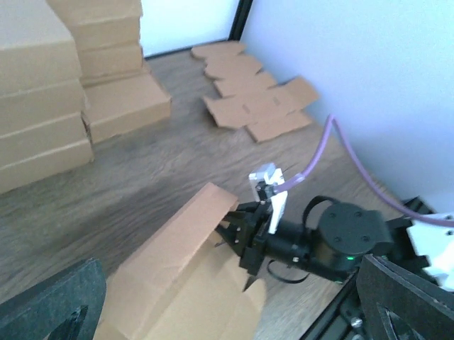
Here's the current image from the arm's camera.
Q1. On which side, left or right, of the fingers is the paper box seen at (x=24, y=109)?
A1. left

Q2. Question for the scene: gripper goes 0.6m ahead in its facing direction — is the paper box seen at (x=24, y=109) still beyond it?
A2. no

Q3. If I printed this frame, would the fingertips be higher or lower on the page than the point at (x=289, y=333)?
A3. higher

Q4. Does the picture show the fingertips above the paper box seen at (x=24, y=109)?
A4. no

